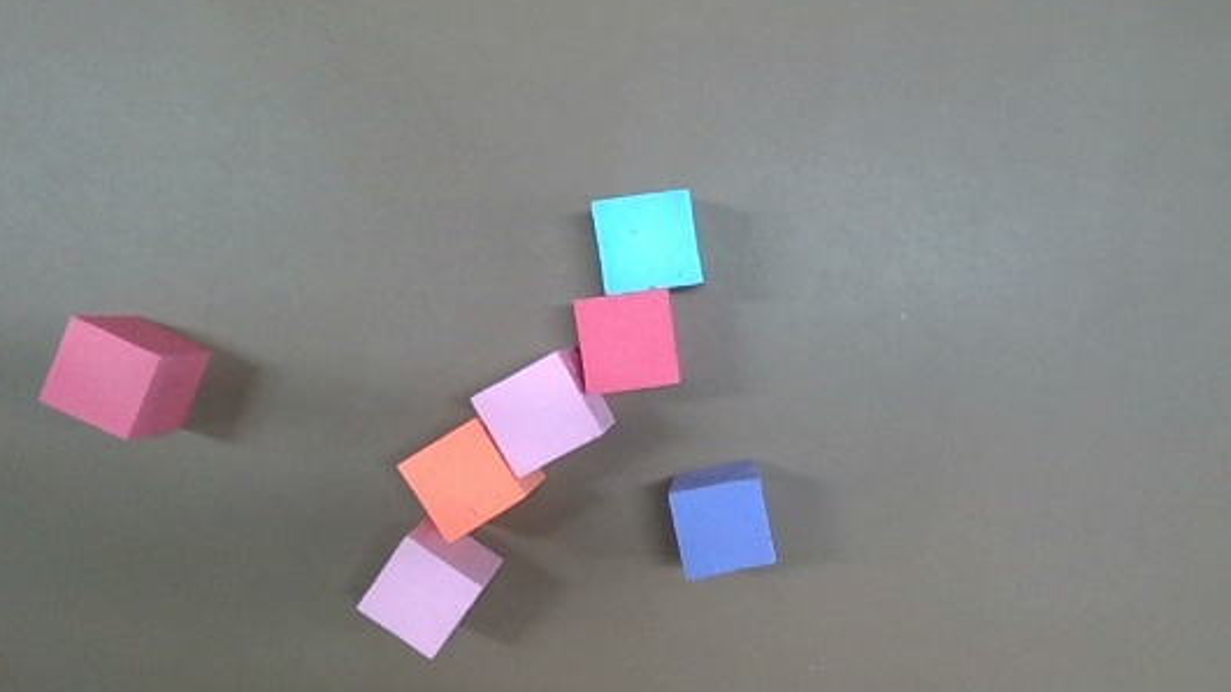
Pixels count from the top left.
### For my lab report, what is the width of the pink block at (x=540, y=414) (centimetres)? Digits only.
6.5

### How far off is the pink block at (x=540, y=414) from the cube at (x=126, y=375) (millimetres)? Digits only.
258

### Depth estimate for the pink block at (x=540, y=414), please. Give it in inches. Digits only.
22.3

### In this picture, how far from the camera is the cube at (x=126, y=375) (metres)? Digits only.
0.556

